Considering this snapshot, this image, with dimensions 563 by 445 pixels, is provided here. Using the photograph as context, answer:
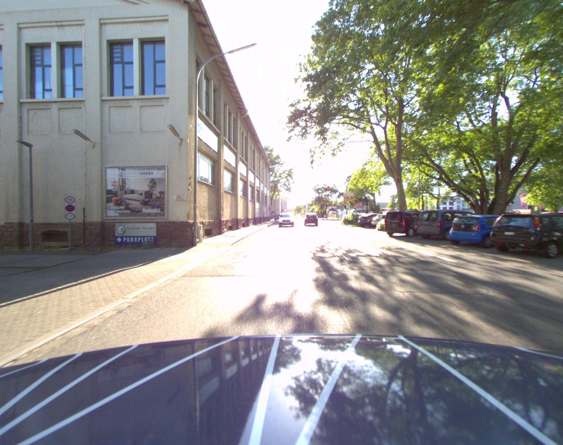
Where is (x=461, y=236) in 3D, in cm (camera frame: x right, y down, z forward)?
(835, 65, 1119)

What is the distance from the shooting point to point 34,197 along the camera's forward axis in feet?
36.8

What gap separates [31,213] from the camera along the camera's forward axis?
10955 millimetres

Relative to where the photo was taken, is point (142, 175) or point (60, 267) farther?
point (142, 175)

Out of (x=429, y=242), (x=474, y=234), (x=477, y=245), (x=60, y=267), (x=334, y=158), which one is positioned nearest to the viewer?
(x=60, y=267)

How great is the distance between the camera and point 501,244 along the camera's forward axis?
9.33 m

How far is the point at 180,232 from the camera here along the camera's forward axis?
1075 cm

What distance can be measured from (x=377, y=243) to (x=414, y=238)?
3.78 meters

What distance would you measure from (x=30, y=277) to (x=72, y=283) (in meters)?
2.39

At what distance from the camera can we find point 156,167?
10.9m

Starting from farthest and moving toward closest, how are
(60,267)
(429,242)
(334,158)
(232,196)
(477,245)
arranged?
(334,158) > (232,196) > (429,242) > (477,245) > (60,267)

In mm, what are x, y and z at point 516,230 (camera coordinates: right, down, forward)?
(8474, 276, 8744)

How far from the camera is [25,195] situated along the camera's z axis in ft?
36.9

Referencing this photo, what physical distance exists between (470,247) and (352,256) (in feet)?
22.5

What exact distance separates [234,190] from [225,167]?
141 inches

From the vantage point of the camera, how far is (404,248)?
1133cm

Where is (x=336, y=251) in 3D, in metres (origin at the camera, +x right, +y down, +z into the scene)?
(2.34, 1.24, 10.30)

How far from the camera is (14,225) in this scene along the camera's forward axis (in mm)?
11155

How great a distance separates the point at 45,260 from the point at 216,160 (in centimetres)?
969

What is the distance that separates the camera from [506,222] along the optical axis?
9.27 metres

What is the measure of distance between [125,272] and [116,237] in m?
4.96

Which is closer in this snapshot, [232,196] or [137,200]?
[137,200]
